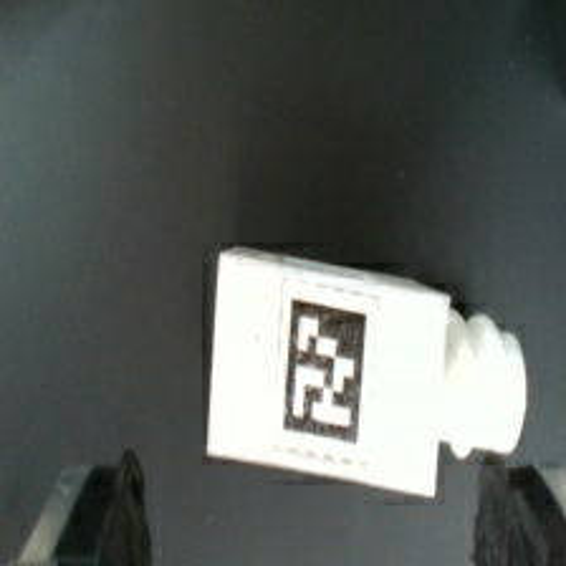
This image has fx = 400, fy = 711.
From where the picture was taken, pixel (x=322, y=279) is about 0.10 m away.
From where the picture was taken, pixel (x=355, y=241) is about 0.13 m away.
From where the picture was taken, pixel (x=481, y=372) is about 0.11 m away.
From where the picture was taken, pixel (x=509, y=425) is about 0.11 m away.
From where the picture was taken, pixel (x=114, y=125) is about 0.13 m away.
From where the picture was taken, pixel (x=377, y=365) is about 0.10 m away.
